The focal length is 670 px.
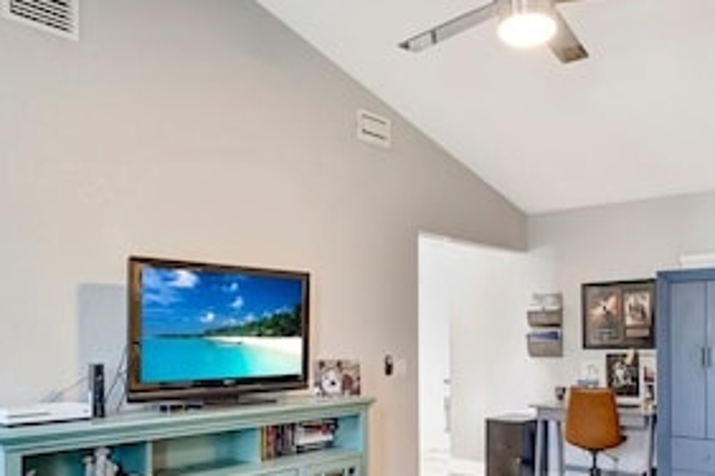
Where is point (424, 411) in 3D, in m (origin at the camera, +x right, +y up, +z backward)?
(0.78, -2.00, -7.39)

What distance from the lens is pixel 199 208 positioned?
350 centimetres

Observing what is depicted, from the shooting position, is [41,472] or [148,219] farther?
[148,219]

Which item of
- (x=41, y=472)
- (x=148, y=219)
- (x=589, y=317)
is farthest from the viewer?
(x=589, y=317)

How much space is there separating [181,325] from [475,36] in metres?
2.17

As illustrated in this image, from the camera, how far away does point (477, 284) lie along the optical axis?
6110 millimetres

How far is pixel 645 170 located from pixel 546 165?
70 cm

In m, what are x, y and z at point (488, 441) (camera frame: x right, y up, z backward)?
(1.08, -1.69, -5.22)

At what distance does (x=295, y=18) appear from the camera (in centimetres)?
399

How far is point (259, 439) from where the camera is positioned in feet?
10.3

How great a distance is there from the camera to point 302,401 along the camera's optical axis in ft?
11.0

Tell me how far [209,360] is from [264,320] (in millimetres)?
367

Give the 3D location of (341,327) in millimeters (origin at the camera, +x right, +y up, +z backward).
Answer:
(-83, -565, -4054)

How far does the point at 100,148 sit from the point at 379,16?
61.8 inches

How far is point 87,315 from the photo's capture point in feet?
9.97

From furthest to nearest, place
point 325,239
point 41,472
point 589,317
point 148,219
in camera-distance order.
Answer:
1. point 589,317
2. point 325,239
3. point 148,219
4. point 41,472

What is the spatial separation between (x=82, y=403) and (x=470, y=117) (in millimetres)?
2904

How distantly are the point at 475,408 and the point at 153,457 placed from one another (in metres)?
3.62

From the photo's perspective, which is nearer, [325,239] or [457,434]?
[325,239]

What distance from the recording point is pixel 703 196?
4746 mm

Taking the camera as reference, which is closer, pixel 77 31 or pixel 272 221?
pixel 77 31

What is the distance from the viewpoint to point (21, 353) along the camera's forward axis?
112 inches

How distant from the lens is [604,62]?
3.70m
